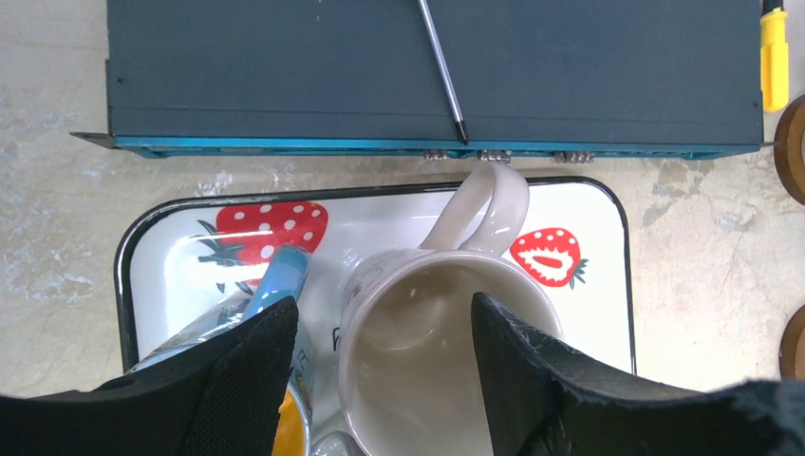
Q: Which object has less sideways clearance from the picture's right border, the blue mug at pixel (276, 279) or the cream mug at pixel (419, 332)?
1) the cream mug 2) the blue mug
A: 1)
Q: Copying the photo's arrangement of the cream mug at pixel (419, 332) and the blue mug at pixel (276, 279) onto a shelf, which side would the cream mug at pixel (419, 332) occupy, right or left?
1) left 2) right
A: 2)
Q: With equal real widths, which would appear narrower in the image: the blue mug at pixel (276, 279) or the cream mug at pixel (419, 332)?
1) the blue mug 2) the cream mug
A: 2)
